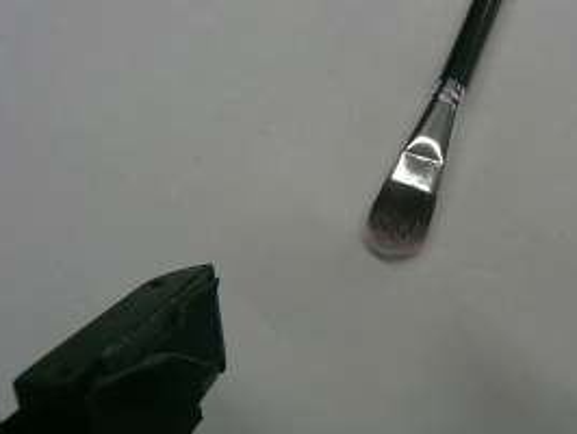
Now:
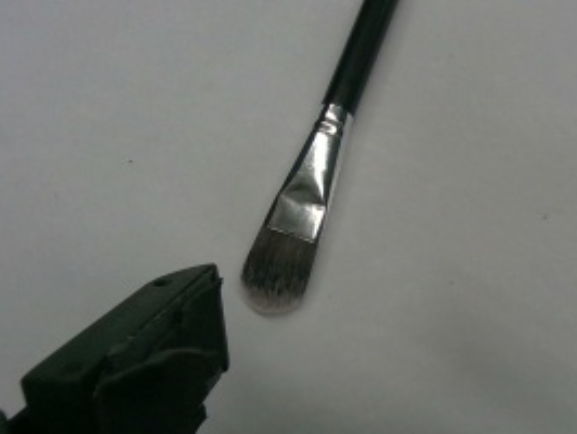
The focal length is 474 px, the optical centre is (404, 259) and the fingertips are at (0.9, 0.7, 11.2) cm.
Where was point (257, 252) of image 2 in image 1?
[382, 201]
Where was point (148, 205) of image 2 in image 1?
[279, 166]
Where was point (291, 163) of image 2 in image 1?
[411, 130]
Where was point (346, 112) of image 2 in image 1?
[461, 86]
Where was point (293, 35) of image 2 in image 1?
[409, 31]
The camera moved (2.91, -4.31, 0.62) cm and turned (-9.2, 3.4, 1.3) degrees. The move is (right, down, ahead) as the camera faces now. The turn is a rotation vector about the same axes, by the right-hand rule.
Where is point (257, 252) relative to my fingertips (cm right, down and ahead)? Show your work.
In image 1: (382, 201)
Lens distortion: small
With the camera's turn undone = (382, 201) rotated by (9.2, -3.4, -1.3) degrees = (350, 122)
Disparity in y = 122 − 252 = -130 px
Pixels from centre = 122 − 259 = -137 px
Depth = (focal length × move down − pixels from centre × move ahead) / disparity = (474 × (-4.31) − (-137) × 0.62) / (-130) = (-2042.94 − (-84.94)) / (-130) = -1958 / (-130) = 15.1 cm
Right of the camera = (x − centre x) × depth / focal length = (257 − 404) × 15.1 / 474 = -4.7 cm
Down from the camera = (y − centre y) × depth / focal length = (252 − 259) × 15.1 / 474 = -0.2 cm
Offset = (right, down, depth) − fingertips = (-4.7, -0.2, 15.1) − (0.9, 0.7, 11.2) = (-5.6, -0.9, 3.9) cm
Between the fingers? no
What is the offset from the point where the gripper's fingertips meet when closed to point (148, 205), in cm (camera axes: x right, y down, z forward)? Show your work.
In image 1: (279, 166)
Lens distortion: small
With the camera's turn undone = (279, 166) rotated by (9.2, -3.4, -1.3) degrees = (239, 85)
Disparity in y = 85 − 205 = -120 px
Pixels from centre = 85 − 259 = -174 px
Depth = (focal length × move down − pixels from centre × move ahead) / disparity = (474 × (-4.31) − (-174) × 0.62) / (-120) = (-2042.94 − (-107.88)) / (-120) = -1935.06 / (-120) = 16.1 cm
Right of the camera = (x − centre x) × depth / focal length = (148 − 404) × 16.1 / 474 = -8.7 cm
Down from the camera = (y − centre y) × depth / focal length = (205 − 259) × 16.1 / 474 = -1.8 cm
Offset = (right, down, depth) − fingertips = (-8.7, -1.8, 16.1) − (0.9, 0.7, 11.2) = (-9.6, -2.5, 4.9) cm
Between the fingers? no
